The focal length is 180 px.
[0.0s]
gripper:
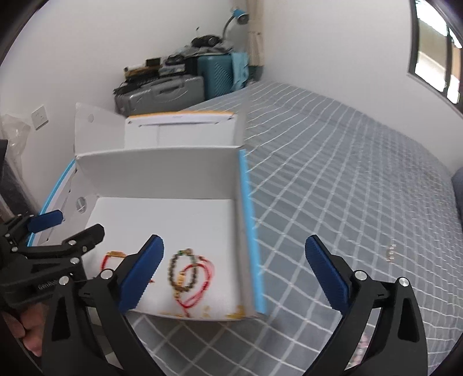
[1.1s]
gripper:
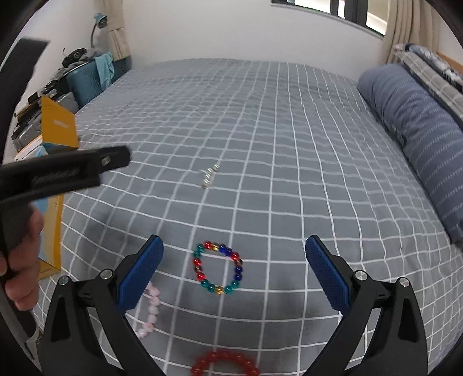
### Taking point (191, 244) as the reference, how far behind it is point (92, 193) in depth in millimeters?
47

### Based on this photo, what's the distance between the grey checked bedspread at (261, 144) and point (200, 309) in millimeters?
327

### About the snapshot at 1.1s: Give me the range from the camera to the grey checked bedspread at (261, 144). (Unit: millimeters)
375

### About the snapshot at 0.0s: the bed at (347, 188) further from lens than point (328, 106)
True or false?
False.

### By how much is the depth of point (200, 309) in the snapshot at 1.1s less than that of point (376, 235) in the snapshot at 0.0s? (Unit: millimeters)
136

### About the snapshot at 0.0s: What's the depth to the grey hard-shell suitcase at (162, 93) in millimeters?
691

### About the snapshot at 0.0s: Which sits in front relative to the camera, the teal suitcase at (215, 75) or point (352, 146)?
point (352, 146)

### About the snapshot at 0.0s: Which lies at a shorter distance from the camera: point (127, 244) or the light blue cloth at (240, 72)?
point (127, 244)

